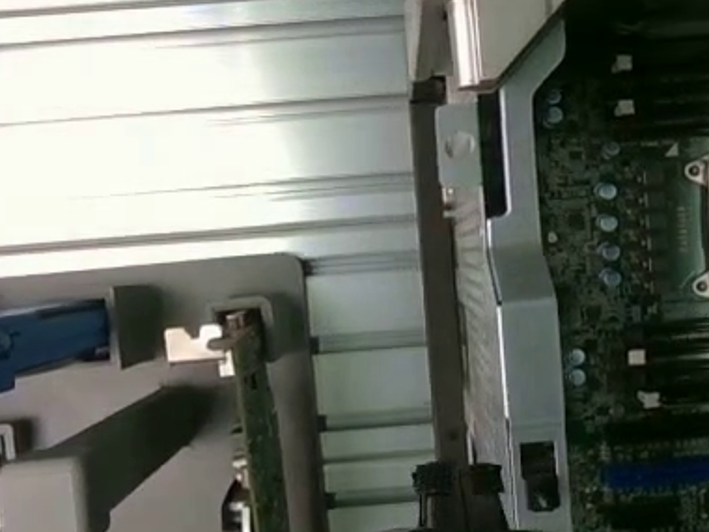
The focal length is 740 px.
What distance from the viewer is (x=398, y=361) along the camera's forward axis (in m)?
0.374

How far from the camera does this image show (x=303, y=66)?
37.4 cm

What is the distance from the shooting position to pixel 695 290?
342 mm

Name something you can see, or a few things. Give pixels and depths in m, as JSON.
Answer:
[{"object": "ribbed metal counter", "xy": [109, 53], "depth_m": 0.381}, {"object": "gpu", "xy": [256, 443], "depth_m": 0.306}]

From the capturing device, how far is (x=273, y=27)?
375 mm

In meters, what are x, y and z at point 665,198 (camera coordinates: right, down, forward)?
(0.147, -0.032, 0.336)

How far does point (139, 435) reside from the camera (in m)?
0.302

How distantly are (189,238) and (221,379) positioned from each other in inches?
2.89

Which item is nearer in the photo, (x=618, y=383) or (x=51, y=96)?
(x=618, y=383)

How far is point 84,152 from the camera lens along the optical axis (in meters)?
0.384

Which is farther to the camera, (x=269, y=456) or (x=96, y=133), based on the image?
(x=96, y=133)

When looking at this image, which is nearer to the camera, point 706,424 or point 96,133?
point 706,424

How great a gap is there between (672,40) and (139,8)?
10.39 inches

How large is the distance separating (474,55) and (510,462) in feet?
0.381

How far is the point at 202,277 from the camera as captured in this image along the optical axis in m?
0.377

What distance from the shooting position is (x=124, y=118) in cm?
38.2

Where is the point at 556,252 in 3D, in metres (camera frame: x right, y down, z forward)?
(0.097, -0.006, 0.347)

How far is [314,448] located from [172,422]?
0.234 ft
